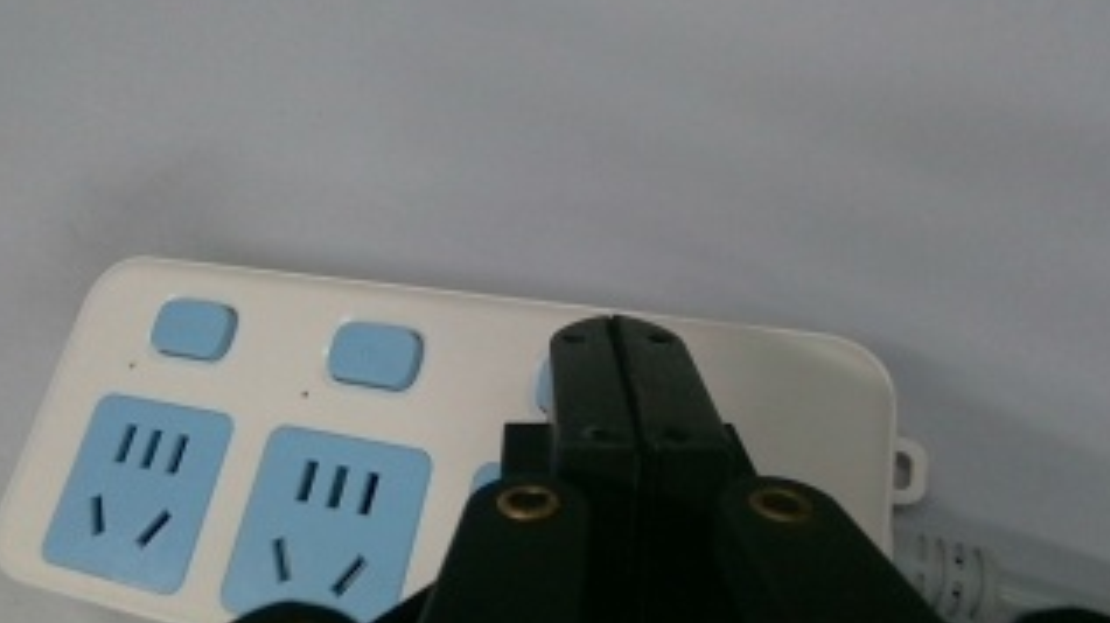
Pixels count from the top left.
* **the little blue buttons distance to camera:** 14.3 centimetres
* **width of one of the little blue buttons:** 1.2 centimetres
